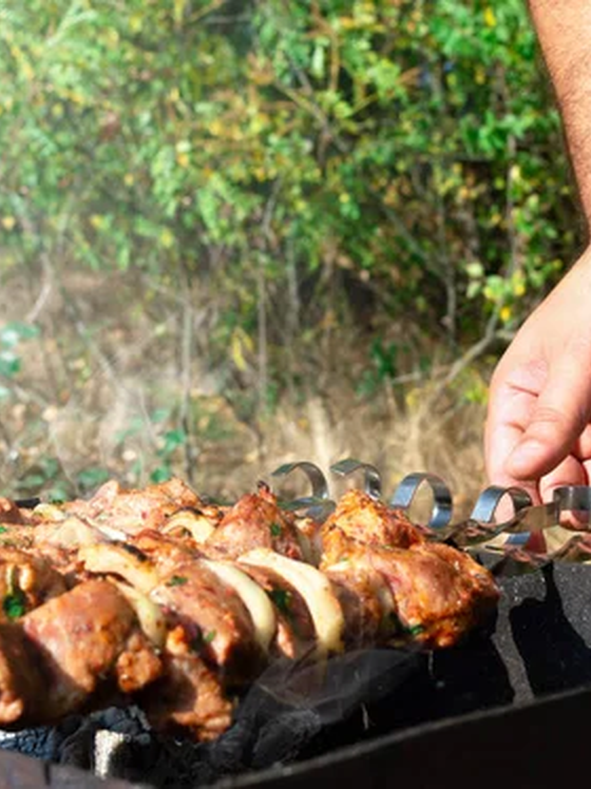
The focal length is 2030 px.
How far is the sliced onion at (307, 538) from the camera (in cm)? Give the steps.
Opposite edges: (305, 516), (315, 566)
True span ≈ 2.5 cm
Span in pixels = √((315 − 305)² + (566 − 516)²) = 51 px
Distance from the camera = focal length × true span / span in pixels = 2030 × 2.5 / 51 = 99.5 cm
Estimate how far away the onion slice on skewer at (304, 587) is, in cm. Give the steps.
Opposite edges: (251, 551), (340, 649)
True span ≈ 6.0 cm
Span in pixels = √((340 − 251)² + (649 − 551)²) = 132 px
Distance from the camera = focal length × true span / span in pixels = 2030 × 6.0 / 132 = 92.3 cm
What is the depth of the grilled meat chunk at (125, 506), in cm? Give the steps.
Opposite edges: (66, 509), (202, 505)
True span ≈ 7.2 cm
Span in pixels = √((202 − 66)² + (509 − 505)²) = 136 px
Distance from the camera = focal length × true span / span in pixels = 2030 × 7.2 / 136 = 107.5 cm
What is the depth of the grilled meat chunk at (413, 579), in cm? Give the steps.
Opposite edges: (338, 538), (465, 637)
True span ≈ 7.6 cm
Span in pixels = √((465 − 338)² + (637 − 538)²) = 161 px
Distance from the camera = focal length × true span / span in pixels = 2030 × 7.6 / 161 = 95.8 cm
